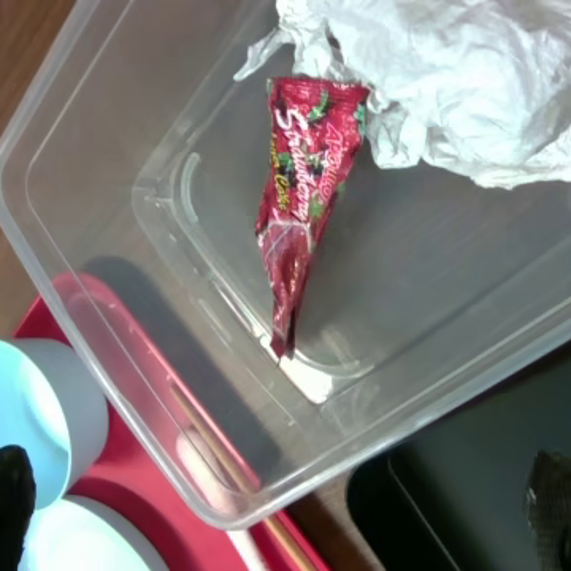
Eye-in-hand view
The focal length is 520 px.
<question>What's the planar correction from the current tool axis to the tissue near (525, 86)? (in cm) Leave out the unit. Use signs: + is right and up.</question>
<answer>[7.3, 6.2]</answer>
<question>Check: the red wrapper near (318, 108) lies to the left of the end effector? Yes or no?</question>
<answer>no</answer>
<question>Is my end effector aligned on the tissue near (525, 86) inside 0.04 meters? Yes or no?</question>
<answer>no</answer>
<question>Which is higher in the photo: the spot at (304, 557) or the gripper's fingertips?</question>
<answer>the gripper's fingertips</answer>
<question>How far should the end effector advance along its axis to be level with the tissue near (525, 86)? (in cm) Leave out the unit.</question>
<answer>9.1</answer>
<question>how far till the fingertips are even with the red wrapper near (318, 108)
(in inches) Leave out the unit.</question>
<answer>6.6</answer>
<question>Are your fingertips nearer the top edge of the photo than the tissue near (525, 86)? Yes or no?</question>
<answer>no</answer>
